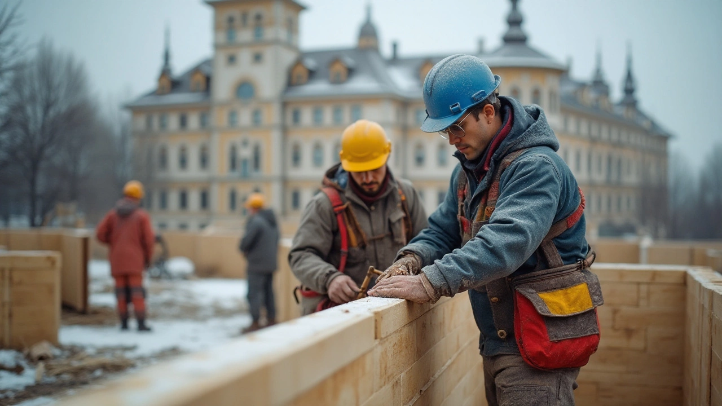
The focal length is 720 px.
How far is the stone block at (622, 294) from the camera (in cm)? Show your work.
Edge pixels: (603, 294), (638, 294)
Real size ~ 28.6 cm
Size in the image = 638 - 603 = 35 px
Depth = focal length * real size / size in the image = 720 * 28.6 / 35 = 588.3 cm
